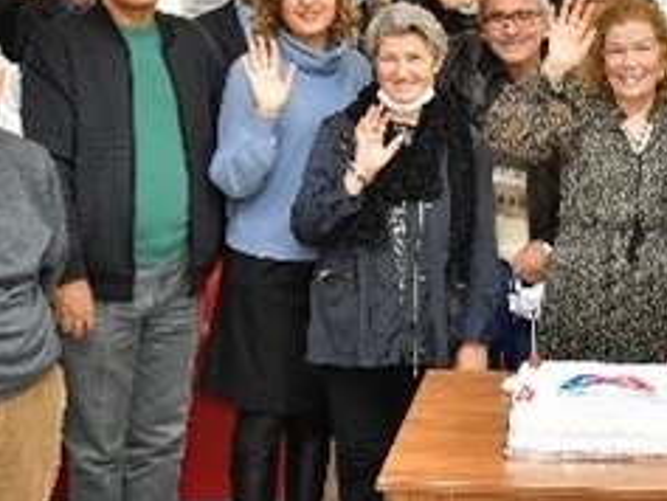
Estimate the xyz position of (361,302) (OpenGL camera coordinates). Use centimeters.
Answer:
(7, -12, -326)

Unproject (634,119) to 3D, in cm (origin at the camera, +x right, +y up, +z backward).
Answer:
(67, 29, -310)

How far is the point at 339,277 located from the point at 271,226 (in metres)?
0.23

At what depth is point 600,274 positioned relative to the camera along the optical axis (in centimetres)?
311

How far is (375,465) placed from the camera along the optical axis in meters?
3.41

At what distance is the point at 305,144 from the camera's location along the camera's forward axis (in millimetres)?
3379

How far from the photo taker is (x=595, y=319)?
10.2 ft

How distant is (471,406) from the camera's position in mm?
2765

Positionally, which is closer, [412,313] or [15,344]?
[15,344]

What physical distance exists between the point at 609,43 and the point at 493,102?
1.15 feet

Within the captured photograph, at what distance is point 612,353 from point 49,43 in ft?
4.77

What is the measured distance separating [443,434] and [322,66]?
1145mm

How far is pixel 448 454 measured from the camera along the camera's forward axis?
2488 millimetres

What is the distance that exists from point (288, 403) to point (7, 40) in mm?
1803

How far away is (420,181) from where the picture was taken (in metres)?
3.21

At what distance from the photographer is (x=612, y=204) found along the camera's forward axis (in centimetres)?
308

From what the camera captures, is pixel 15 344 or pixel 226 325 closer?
pixel 15 344

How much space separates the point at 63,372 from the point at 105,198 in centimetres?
42

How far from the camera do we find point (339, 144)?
3.21 m

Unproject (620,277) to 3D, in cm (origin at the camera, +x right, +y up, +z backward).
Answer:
(63, -6, -309)

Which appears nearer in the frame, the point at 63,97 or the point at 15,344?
the point at 15,344
